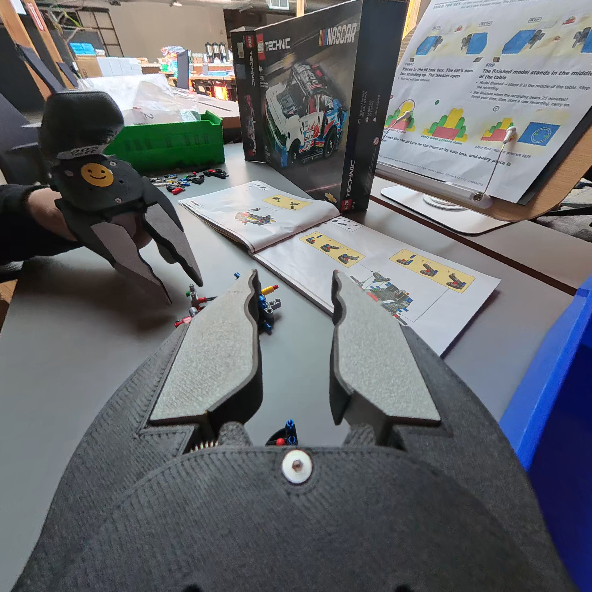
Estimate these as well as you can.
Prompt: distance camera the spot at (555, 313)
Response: I'd say 0.279 metres.

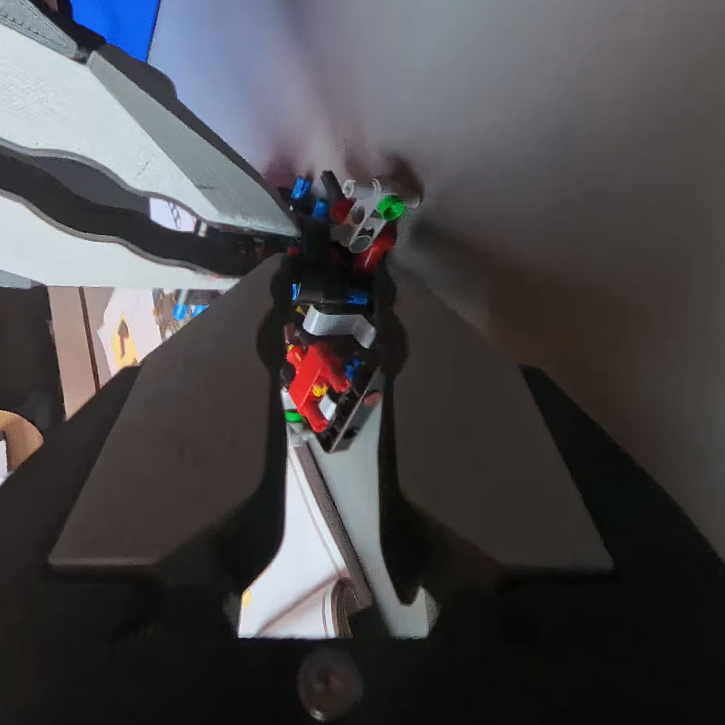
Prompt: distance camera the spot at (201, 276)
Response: I'd say 0.143 metres.

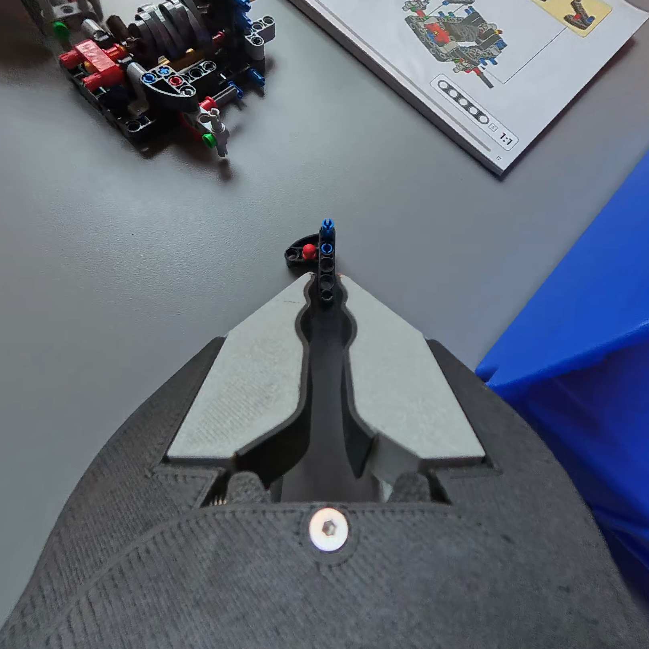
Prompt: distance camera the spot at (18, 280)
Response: I'd say 0.141 metres.

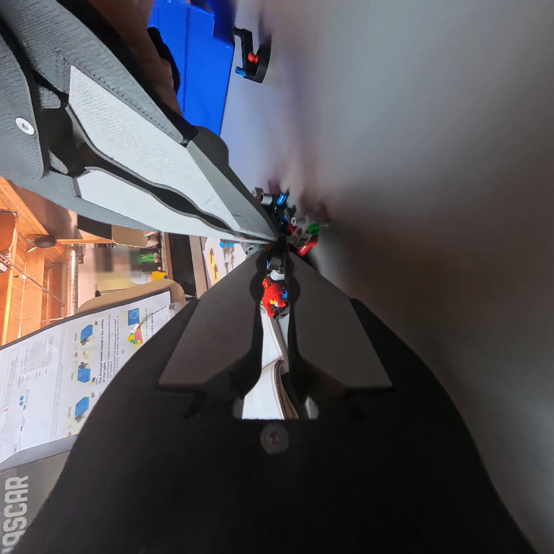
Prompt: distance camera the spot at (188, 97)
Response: I'd say 0.280 metres.

